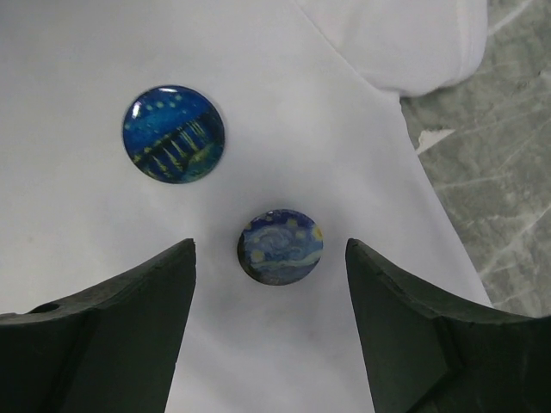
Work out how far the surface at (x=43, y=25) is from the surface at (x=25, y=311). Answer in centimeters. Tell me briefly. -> Somewhere around 13.1 centimetres.
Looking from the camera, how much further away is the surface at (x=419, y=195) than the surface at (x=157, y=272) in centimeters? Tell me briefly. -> Roughly 7.9 centimetres farther from the camera.
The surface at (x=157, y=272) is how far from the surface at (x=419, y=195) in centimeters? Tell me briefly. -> Straight line: 14.0 centimetres.
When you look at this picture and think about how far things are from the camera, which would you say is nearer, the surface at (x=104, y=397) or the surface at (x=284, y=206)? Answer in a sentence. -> That's the surface at (x=104, y=397).
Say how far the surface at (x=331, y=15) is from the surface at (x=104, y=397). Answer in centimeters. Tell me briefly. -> 16.3 centimetres
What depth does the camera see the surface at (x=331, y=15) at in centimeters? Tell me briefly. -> About 15.2 centimetres.
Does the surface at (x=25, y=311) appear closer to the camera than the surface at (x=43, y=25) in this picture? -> No
